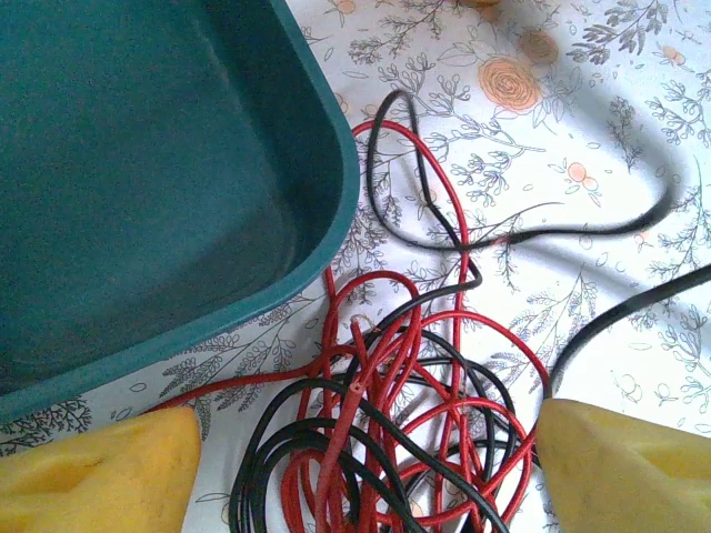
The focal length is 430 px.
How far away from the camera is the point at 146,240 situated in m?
0.177

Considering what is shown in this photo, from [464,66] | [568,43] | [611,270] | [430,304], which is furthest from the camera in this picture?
[568,43]

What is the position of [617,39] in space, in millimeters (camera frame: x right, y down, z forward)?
(172, -152, 285)

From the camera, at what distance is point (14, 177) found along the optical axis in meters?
0.174

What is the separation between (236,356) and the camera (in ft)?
0.568

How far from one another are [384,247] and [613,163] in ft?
0.501

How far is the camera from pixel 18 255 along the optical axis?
0.165 meters

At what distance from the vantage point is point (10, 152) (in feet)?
0.579

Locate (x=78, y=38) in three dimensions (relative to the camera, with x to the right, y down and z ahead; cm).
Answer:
(-13.0, -10.6, 19.9)

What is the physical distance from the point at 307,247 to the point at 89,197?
92 mm

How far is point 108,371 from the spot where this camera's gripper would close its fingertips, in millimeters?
63

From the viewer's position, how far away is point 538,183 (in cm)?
23.3

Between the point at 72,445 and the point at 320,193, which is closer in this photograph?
the point at 72,445

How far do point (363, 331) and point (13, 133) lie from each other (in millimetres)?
169

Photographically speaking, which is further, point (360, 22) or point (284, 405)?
point (360, 22)

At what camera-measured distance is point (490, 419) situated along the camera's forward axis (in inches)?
7.10

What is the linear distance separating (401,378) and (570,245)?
0.121 metres

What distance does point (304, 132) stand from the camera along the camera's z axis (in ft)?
0.525

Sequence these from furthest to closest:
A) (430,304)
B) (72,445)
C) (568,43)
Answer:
(568,43) → (430,304) → (72,445)

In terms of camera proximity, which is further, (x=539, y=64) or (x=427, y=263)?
(x=539, y=64)

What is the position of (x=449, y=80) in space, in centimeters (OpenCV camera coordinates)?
(5.1, -10.5, 24.3)

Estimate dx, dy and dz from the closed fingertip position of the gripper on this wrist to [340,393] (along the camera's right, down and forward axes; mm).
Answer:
(-9, 11, 60)

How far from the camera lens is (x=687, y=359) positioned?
21.8 cm

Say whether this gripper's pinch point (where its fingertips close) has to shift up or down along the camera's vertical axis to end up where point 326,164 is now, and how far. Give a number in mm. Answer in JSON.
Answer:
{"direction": "up", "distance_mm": 70}

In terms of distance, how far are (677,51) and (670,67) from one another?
18mm

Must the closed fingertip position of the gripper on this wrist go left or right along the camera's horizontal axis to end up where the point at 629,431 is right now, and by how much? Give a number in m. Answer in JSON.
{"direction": "right", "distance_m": 0.045}

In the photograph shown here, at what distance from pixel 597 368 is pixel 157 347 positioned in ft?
0.636
